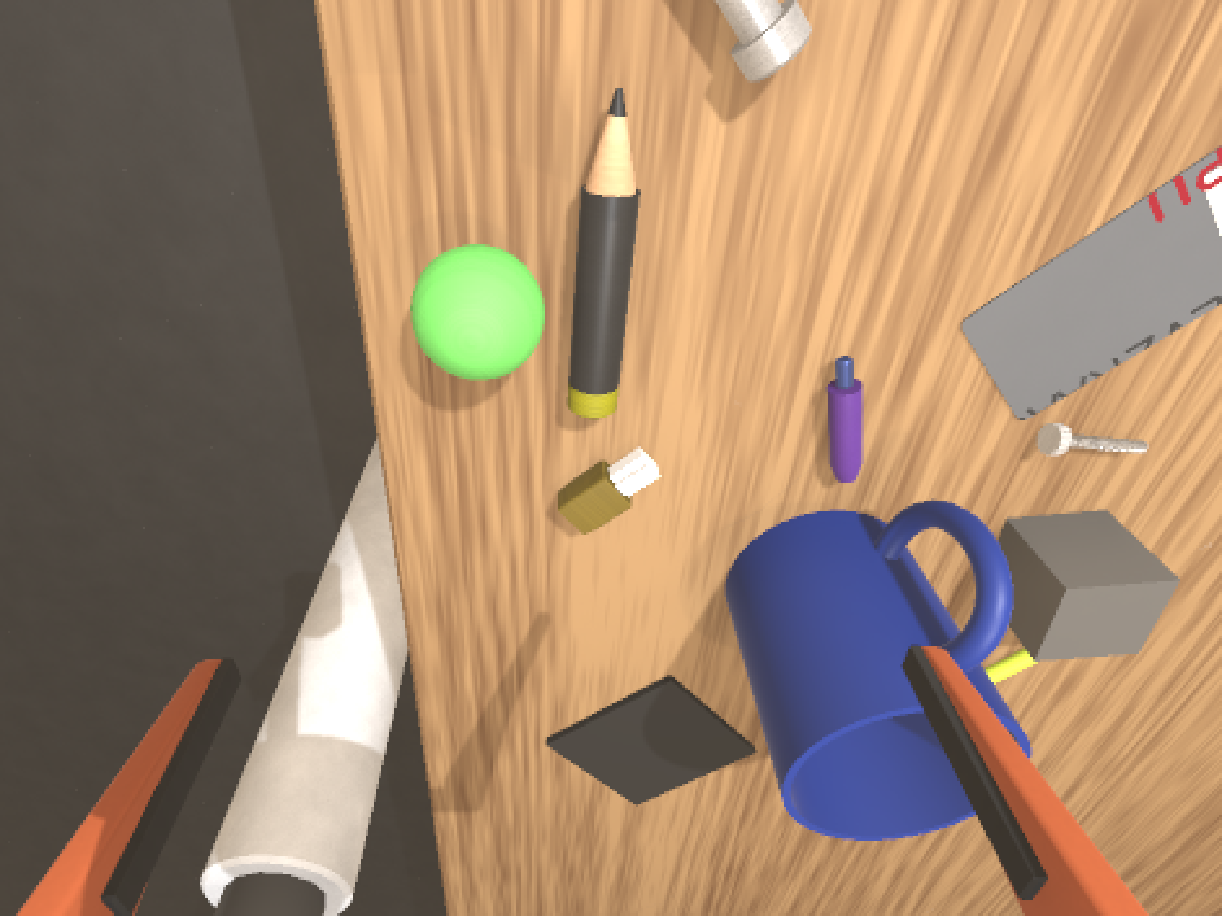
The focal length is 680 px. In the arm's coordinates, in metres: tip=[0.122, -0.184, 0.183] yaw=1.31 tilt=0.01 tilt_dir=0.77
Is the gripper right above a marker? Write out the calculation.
Marker: pixel (603, 271)
Where the gripper would land: (563, 290)
Offset right in the picture ~ 0.011 m
Offset up in the picture ~ 0.012 m
Picture right, in the arm's axes = (cos(yaw), sin(yaw)) = (cos(1.31), sin(1.31)) = (0.258, 0.966)
Picture up, in the arm's axes = (-sin(yaw), cos(yaw)) = (-0.966, 0.258)
Move = offset right * picture right + offset up * picture up = 0.011 * (0.258, 0.966) + 0.012 * (-0.966, 0.258) = (-0.009, 0.014) m
New position = tip + move = (0.122, -0.184) + (-0.009, 0.014) = (0.113, -0.170) m
Length of the move = sqrt((-0.009)**2 + 0.014**2) = 0.017 m
Lined up (within 0.02 m)? 0.017 < 0.02, so yes
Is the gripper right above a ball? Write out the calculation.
Ball: pixel (478, 312)
Where the gripper would land: (563, 290)
Offset right in the picture ~ -0.024 m
Offset up in the picture ~ 0.008 m (measured parallel to the ground, though from here the point appears below the landing spot)
Picture right, in the arm's axes = (cos(yaw), sin(yaw)) = (cos(1.31), sin(1.31)) = (0.258, 0.966)
Picture up, in the arm's axes = (-sin(yaw), cos(yaw)) = (-0.966, 0.258)
Move = offset right * picture right + offset up * picture up = -0.024 * (0.258, 0.966) + 0.008 * (-0.966, 0.258) = (-0.014, -0.021) m
New position = tip + move = (0.122, -0.184) + (-0.014, -0.021) = (0.108, -0.205) m
Length of the move = sqrt((-0.014)**2 + (-0.021)**2) = 0.025 m
Lined up (within 0.02 m)? 0.025 >= 0.02, so no
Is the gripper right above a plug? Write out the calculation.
Plug: pixel (605, 491)
Where the gripper would land: (563, 290)
Offset right in the picture ~ 0.014 m
Offset up in the picture ~ -0.072 m
Picture right, in the arm's axes = (cos(yaw), sin(yaw)) = (cos(1.31), sin(1.31)) = (0.258, 0.966)
Picture up, in the arm's axes = (-sin(yaw), cos(yaw)) = (-0.966, 0.258)
Move = offset right * picture right + offset up * picture up = 0.014 * (0.258, 0.966) + (-0.072) * (-0.966, 0.258) = (0.073, -0.005) m
New position = tip + move = (0.122, -0.184) + (0.073, -0.005) = (0.195, -0.189) m
Length of the move = sqrt(0.073**2 + (-0.005)**2) = 0.073 m
Lined up (within 0.02 m)? 0.073 >= 0.02, so no
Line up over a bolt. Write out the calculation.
Bolt: pixel (1062, 437)
Where the gripper would land: (563, 290)
Offset right in the picture ~ 0.179 m
Offset up in the picture ~ -0.054 m
Picture right, in the arm's axes = (cos(yaw), sin(yaw)) = (cos(1.31), sin(1.31)) = (0.258, 0.966)
Picture up, in the arm's axes = (-sin(yaw), cos(yaw)) = (-0.966, 0.258)
Move = offset right * picture right + offset up * picture up = 0.179 * (0.258, 0.966) + (-0.054) * (-0.966, 0.258) = (0.098, 0.159) m
New position = tip + move = (0.122, -0.184) + (0.098, 0.159) = (0.220, -0.025) m
Length of the move = sqrt(0.098**2 + 0.159**2) = 0.187 m
Lined up before moving (within 0.02 m)? 0.187 >= 0.02, so no
